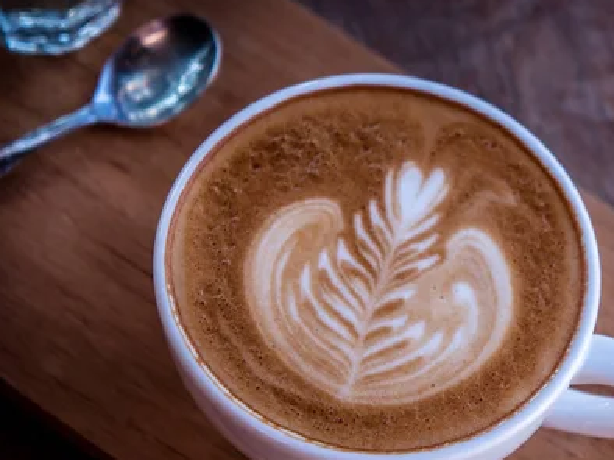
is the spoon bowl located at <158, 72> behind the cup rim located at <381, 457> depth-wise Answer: yes
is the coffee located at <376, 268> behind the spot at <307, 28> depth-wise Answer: no
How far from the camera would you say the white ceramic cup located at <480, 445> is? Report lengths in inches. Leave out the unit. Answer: 13.5
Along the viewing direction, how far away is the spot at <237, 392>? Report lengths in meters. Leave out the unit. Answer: 0.345
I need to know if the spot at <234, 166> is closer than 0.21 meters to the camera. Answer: no
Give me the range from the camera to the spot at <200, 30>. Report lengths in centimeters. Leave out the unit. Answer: 43.0
